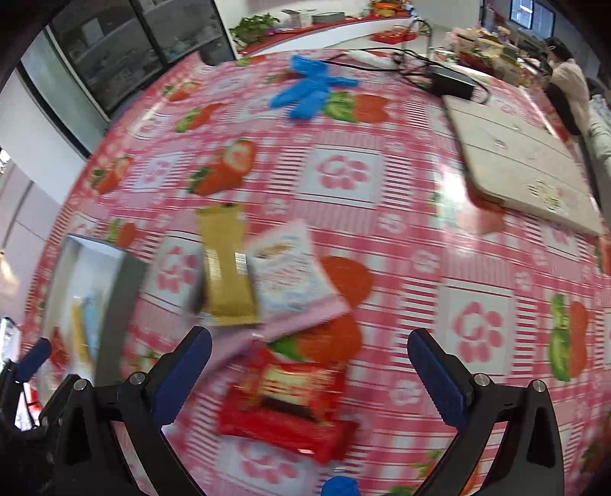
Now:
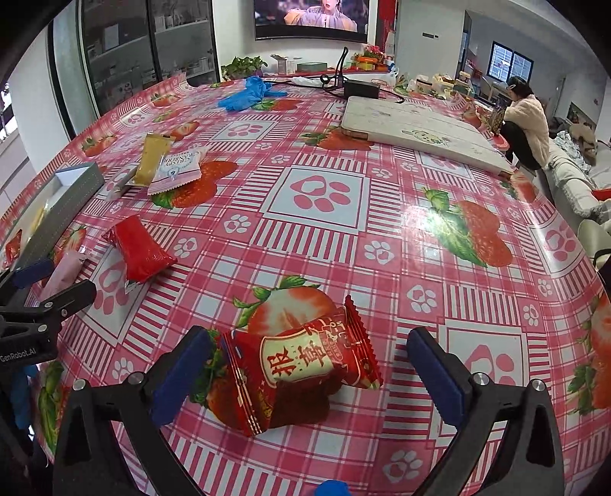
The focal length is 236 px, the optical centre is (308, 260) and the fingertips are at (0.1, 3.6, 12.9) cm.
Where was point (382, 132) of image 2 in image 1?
[516, 197]
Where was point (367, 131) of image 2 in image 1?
[503, 196]
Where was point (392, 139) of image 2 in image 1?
[523, 207]
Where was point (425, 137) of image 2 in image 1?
[546, 196]
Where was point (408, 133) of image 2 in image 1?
[533, 191]
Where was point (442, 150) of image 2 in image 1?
[560, 218]
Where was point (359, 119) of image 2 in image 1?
[487, 163]
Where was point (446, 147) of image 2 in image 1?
[564, 212]
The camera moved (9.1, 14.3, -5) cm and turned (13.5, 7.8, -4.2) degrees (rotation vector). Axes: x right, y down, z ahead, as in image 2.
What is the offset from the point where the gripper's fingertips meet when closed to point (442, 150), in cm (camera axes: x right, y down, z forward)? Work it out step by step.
In image 1: (560, 218)
Lens distortion: too large to triangulate
Estimated depth ≈ 22.7 cm
Right of the camera ≈ 16.1 cm
Down from the camera ≈ -13.3 cm
From the fingertips = (right, down, depth) − fingertips = (16.1, -13.3, 22.7) − (0.1, 3.6, 12.9) = (16.0, -16.9, 9.8) cm
Between the fingers? no
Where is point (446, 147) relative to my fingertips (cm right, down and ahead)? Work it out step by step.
In image 1: (564, 212)
Lens distortion: too large to triangulate
Estimated depth ≈ 22.9 cm
Right of the camera ≈ 17.0 cm
Down from the camera ≈ -14.0 cm
From the fingertips = (right, down, depth) − fingertips = (17.0, -14.0, 22.9) − (0.1, 3.6, 12.9) = (16.9, -17.6, 10.0) cm
Between the fingers? no
